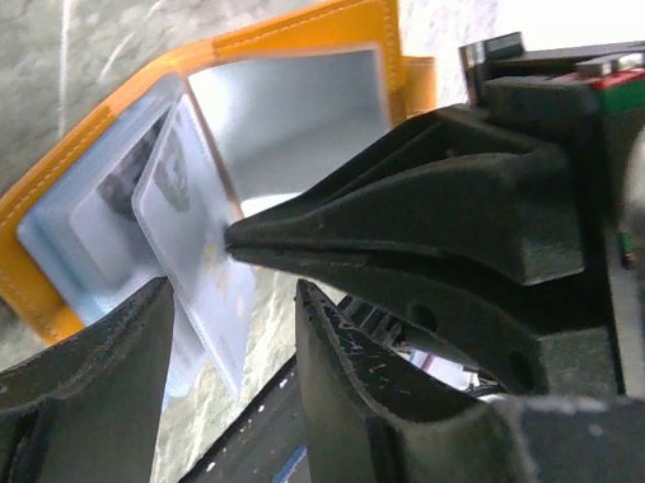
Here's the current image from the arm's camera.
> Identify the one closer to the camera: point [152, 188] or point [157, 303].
point [157, 303]
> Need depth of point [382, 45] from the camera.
0.188 metres
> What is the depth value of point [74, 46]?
0.139 metres
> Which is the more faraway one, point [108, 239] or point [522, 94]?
point [108, 239]
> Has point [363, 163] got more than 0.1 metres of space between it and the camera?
yep
